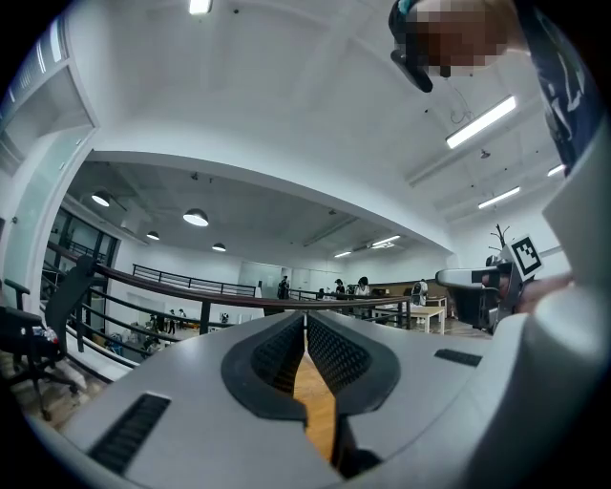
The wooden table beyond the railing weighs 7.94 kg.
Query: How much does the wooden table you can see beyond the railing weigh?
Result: 7.94 kg
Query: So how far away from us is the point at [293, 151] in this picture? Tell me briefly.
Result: Roughly 1.59 m from the viewpoint.
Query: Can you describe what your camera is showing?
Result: A wide fisheye view shows gripper jaws in front, with dark railings, office chairs, tables and a few people in a bright white-walled room beyond.
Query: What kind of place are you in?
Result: I'm in a large indoor space with white walls, like an open office or workshop.
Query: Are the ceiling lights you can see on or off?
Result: The ceiling lights are on.
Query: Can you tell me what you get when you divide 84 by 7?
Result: 84 divided by 7 is 12.
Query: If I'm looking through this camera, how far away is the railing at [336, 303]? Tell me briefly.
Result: The railing at [336, 303] sits about 1.32 m away.
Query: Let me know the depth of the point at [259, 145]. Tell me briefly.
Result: 1.41 m or so.
